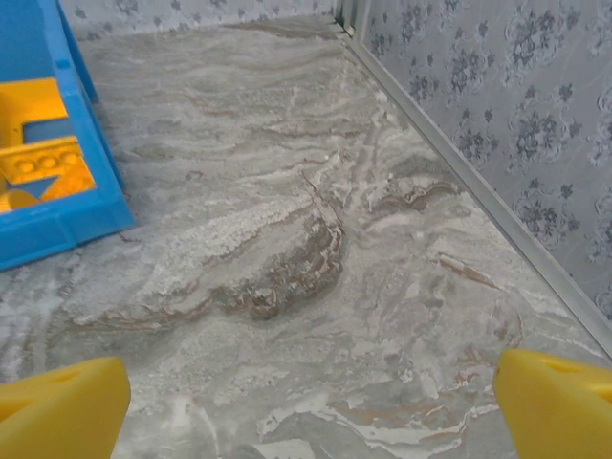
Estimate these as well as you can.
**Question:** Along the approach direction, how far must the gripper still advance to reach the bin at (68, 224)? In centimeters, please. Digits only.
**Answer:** 14.7

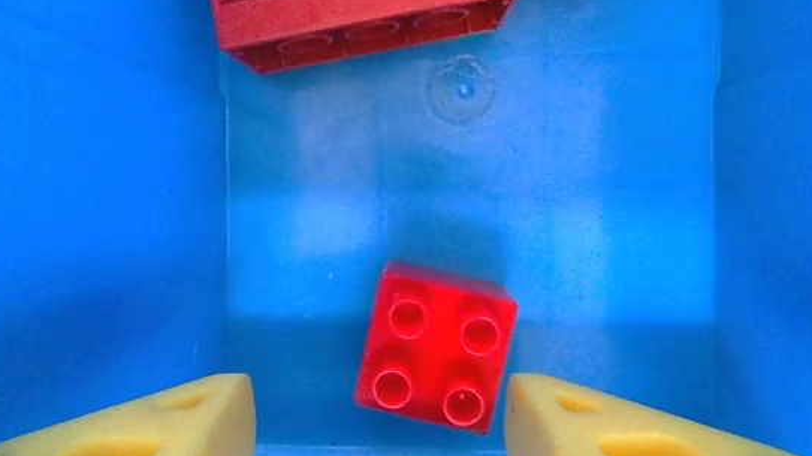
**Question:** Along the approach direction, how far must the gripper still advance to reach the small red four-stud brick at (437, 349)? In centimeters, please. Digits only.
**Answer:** 3.4

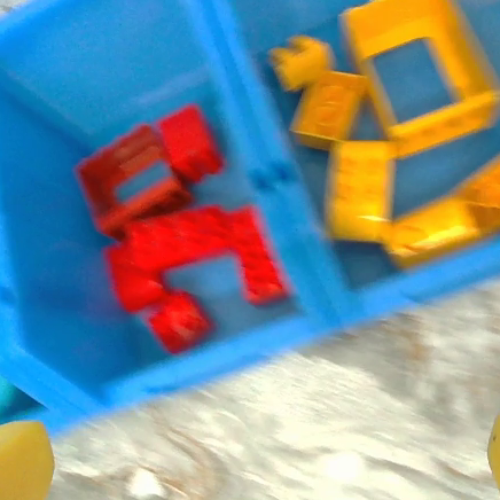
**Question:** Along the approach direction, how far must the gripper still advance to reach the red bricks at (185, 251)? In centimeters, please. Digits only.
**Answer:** 20.4

